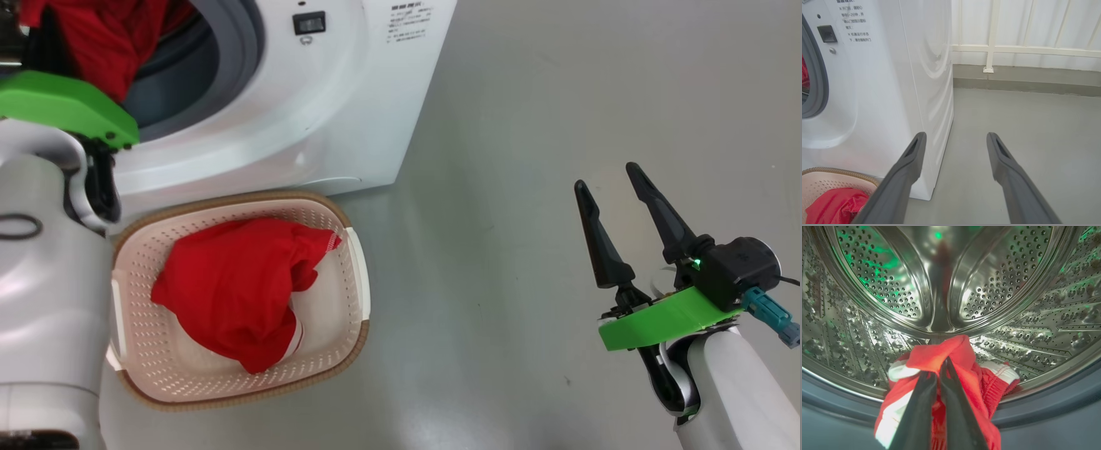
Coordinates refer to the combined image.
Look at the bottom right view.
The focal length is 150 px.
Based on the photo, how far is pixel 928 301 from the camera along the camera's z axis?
0.395 metres

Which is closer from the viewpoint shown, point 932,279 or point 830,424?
point 830,424

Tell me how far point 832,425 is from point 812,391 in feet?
0.141

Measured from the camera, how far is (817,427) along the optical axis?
125 mm

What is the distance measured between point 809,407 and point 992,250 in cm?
40.7

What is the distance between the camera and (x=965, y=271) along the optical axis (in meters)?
0.372

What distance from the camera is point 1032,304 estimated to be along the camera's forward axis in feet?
1.114

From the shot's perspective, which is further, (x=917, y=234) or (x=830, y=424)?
(x=917, y=234)

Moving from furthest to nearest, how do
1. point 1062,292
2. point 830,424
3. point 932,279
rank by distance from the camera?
point 932,279 > point 1062,292 > point 830,424

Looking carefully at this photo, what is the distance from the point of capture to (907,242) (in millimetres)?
327

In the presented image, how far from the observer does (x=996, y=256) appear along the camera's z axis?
1.137ft

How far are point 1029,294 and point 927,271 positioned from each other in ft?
0.766

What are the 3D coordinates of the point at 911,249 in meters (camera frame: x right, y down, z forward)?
(-0.088, -0.196, 0.336)

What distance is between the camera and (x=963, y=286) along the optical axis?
0.389 metres

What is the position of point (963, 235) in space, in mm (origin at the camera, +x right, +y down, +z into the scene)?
(24, -210, 320)

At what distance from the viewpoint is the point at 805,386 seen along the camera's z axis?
0.456 ft

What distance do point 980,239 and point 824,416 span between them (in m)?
0.392

